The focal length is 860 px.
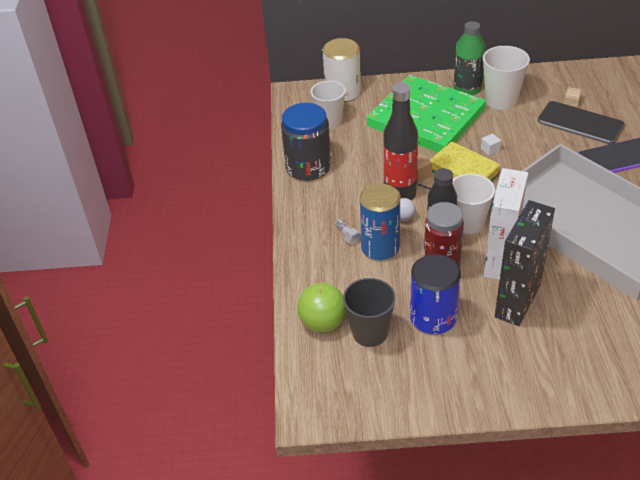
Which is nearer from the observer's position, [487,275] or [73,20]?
[487,275]

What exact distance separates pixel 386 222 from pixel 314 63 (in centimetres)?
74.0

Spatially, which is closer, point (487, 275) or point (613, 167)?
point (487, 275)

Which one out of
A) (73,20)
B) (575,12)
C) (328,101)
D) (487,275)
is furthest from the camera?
(73,20)

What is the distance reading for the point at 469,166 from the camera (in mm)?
1564

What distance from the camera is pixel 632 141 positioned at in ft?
5.306

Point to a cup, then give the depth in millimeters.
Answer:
(369,304), 1335 millimeters

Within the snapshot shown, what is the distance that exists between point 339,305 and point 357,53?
61.7 centimetres

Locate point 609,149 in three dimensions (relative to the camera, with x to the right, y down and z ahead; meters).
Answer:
(0.542, -0.169, 1.605)

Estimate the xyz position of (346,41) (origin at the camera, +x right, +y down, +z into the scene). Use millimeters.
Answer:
(53, -400, 1729)

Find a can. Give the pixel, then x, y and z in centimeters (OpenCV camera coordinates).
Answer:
[434,294], at (16.8, 8.0, 125.9)

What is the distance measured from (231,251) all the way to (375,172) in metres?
1.155

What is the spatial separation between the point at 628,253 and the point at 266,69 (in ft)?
7.235

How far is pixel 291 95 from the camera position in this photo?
70.71 inches

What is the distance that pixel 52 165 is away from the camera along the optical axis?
2.382 metres

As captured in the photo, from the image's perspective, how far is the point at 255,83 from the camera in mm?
3323

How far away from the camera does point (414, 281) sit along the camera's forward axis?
1.270 meters

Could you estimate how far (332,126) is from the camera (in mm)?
1703

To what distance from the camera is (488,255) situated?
137.1 cm
